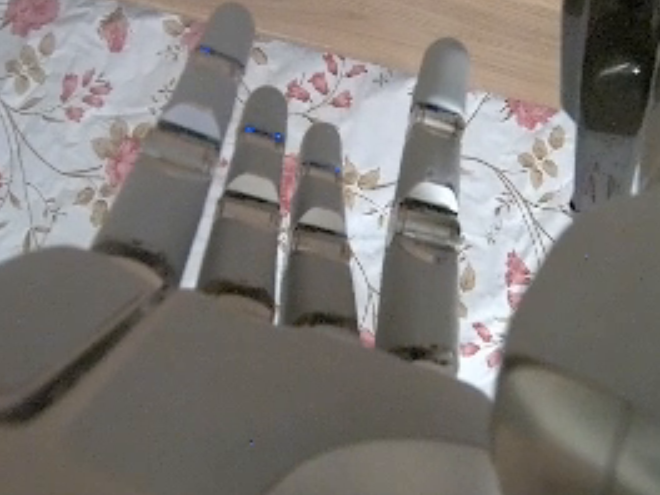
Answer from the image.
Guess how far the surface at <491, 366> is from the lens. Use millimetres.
584 mm
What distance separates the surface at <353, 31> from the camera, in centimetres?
55.7 cm
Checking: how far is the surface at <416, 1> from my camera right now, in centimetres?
47.5 cm
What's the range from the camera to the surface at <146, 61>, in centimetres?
64.5 cm
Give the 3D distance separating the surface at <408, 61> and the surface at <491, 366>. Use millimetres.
314 mm
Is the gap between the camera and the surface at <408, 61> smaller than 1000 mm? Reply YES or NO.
YES
